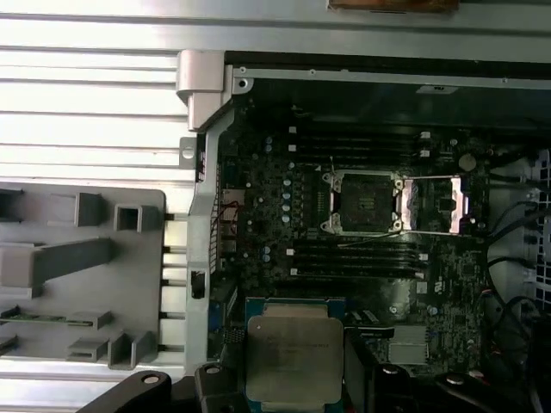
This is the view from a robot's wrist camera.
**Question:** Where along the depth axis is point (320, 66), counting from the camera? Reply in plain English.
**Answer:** From the lens, point (320, 66) is about 242 millimeters away.

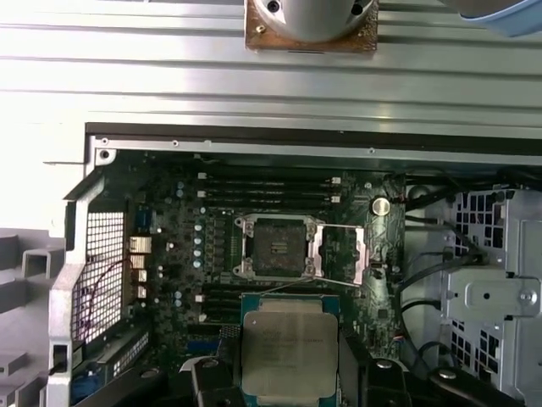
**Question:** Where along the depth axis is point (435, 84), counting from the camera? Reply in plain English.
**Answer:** From the lens, point (435, 84) is about 408 millimeters away.

